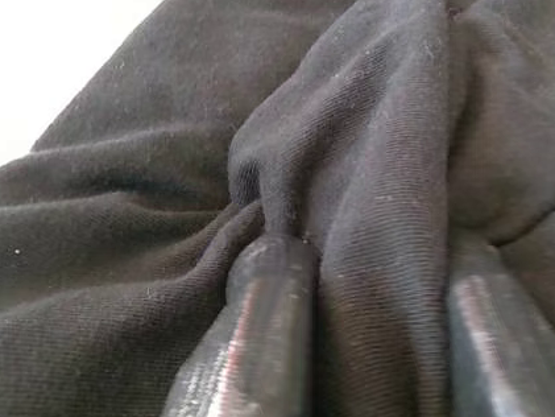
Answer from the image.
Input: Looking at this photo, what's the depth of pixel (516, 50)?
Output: around 5.0 in
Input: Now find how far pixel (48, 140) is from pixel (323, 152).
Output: around 2.4 in
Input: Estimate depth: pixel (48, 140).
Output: around 4.8 in
